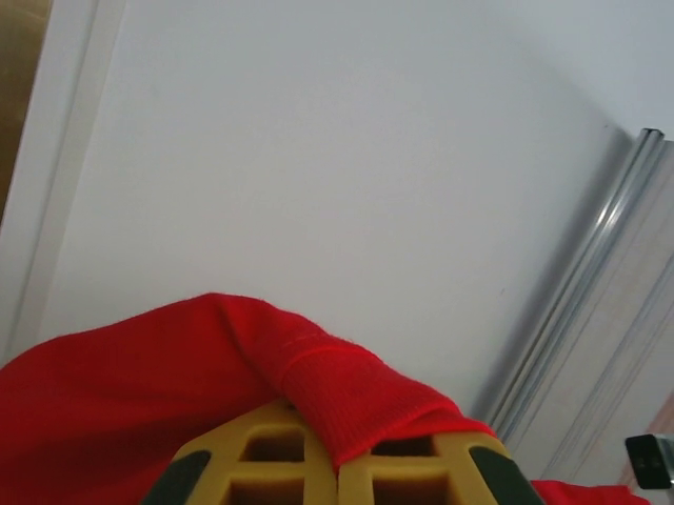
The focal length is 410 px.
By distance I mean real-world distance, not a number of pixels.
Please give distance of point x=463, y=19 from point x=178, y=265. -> 57.0 cm
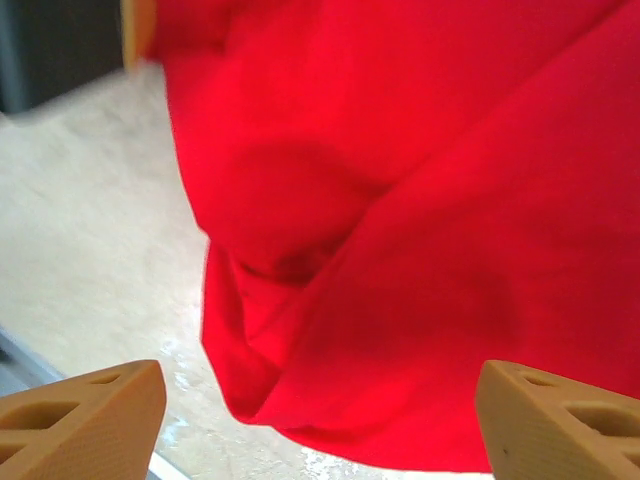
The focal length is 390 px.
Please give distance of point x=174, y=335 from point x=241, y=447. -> 6.7 cm
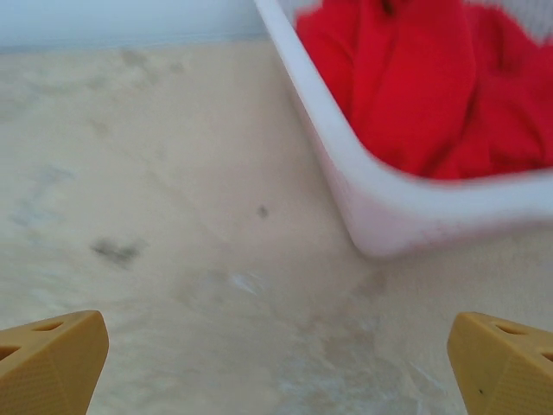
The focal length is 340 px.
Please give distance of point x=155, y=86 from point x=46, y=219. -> 16.6 cm
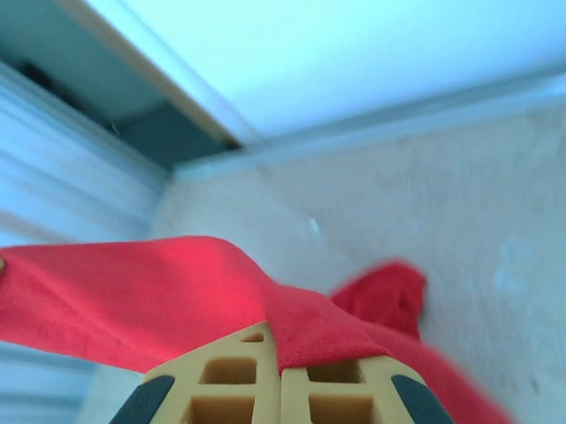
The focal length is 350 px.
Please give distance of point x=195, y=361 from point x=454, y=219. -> 43.6 cm
